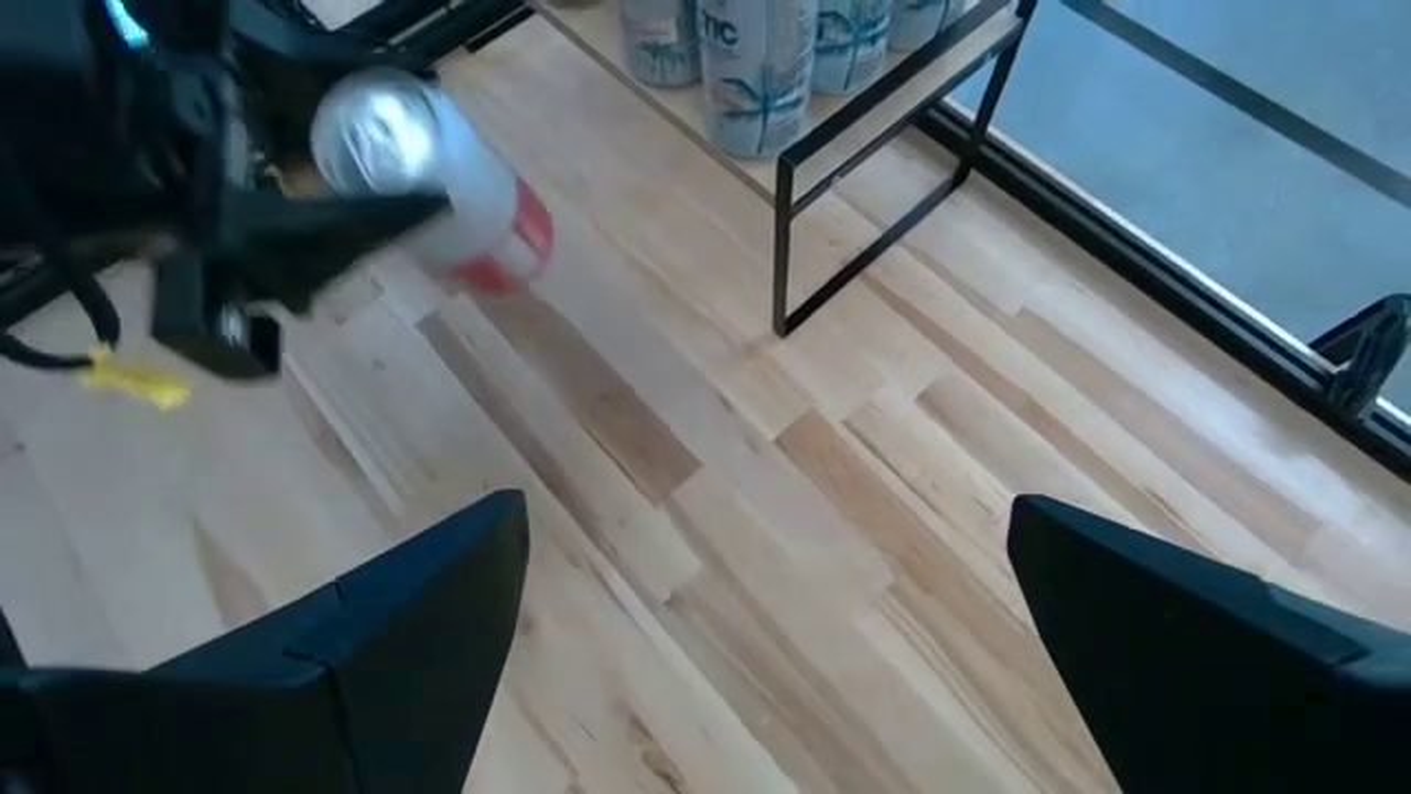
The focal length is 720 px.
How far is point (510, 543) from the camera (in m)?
0.096
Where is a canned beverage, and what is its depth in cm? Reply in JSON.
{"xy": [393, 140], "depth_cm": 27.9}
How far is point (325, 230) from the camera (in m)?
0.263
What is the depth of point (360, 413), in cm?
50.8
